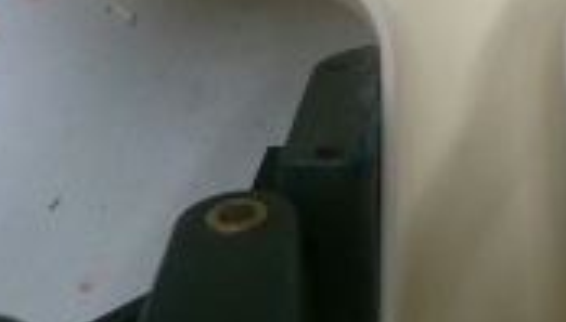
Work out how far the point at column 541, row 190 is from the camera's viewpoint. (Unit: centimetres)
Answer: 8.9 centimetres.
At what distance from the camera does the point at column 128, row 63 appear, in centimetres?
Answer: 14.0 centimetres.
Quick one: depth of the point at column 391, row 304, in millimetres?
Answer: 79 millimetres.
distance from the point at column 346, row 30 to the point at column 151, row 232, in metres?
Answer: 0.054 metres.
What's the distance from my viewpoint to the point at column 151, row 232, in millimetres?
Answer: 143 millimetres.
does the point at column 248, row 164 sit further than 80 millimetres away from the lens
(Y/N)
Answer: Y.
